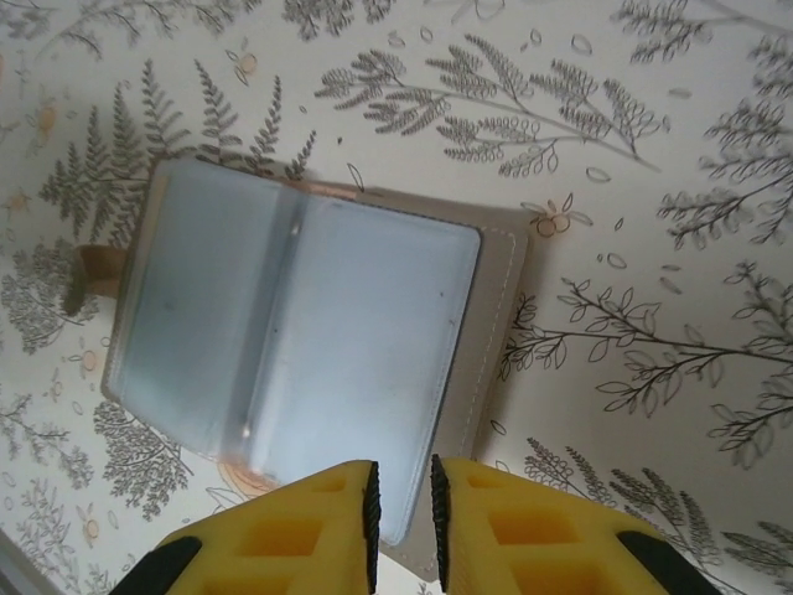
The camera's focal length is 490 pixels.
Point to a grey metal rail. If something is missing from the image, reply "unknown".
unknown
Locate the card holder with one point. If something is missing from the image, reply "unknown".
(311, 335)
